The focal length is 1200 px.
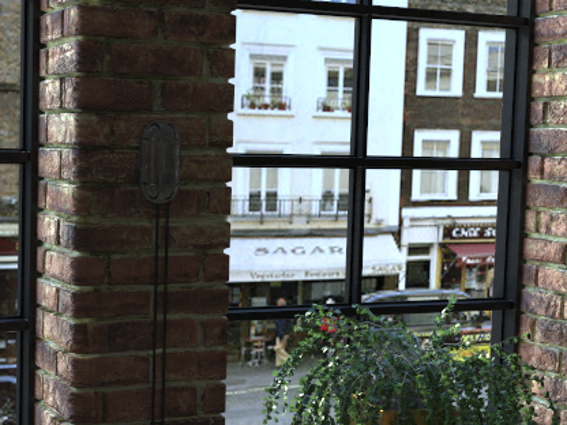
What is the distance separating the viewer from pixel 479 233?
2952 millimetres

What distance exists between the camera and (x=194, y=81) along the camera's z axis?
228 centimetres

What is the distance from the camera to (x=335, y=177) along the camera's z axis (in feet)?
9.04

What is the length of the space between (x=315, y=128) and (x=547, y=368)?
2.62ft

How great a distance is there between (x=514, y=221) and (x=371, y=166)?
1.43ft

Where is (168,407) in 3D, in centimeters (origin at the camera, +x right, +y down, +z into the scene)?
(-22, 37, 228)

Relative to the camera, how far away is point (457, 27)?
113 inches

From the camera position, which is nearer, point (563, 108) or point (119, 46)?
point (119, 46)

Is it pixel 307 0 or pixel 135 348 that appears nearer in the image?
pixel 135 348

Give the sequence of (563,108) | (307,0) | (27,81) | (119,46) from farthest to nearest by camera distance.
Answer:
(563,108) → (307,0) → (27,81) → (119,46)

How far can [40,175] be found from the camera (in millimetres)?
2370

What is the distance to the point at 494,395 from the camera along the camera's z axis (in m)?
2.57

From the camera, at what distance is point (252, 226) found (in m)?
2.67

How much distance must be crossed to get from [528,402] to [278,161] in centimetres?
77

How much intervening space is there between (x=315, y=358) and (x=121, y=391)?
64cm

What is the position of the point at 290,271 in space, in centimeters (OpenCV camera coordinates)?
(2, 13, 272)

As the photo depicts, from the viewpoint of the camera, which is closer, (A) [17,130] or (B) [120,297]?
(B) [120,297]

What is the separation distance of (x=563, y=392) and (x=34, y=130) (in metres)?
1.36

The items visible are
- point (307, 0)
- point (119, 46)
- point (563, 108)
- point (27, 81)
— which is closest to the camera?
point (119, 46)

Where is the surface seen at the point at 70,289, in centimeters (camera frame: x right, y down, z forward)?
(-40, 14, 223)

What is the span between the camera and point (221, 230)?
231cm

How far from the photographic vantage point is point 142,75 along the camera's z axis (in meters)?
2.23

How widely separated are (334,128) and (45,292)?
0.79 m
